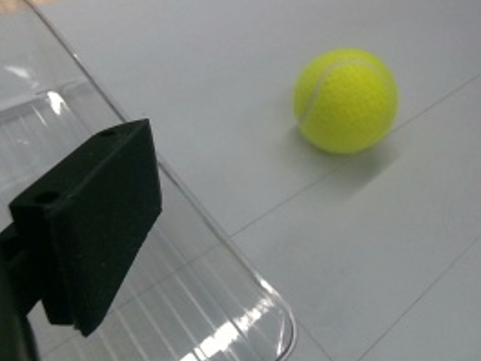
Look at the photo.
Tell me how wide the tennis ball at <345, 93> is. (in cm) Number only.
6.2

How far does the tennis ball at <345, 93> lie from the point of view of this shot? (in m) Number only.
0.225

